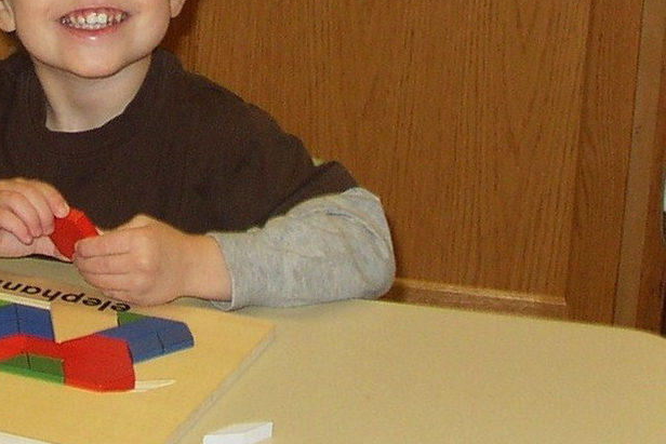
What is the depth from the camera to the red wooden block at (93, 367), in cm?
175.4
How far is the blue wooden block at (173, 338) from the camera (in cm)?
180.7
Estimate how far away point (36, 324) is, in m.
1.83
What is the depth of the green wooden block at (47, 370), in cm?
175.2
